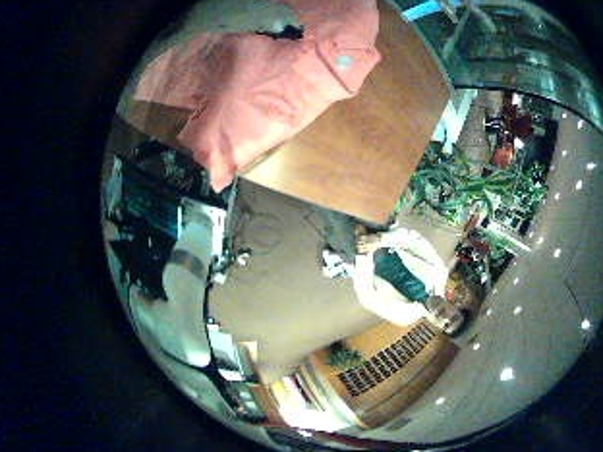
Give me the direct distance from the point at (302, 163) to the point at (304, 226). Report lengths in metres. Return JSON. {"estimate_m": 1.025}
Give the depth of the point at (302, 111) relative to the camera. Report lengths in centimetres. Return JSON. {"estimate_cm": 23.8}
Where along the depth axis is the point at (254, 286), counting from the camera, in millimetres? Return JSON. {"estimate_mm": 1583}
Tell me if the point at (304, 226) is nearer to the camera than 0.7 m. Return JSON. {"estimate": false}
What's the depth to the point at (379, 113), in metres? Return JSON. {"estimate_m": 0.246}
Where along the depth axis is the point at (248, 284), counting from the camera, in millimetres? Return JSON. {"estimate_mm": 1553}
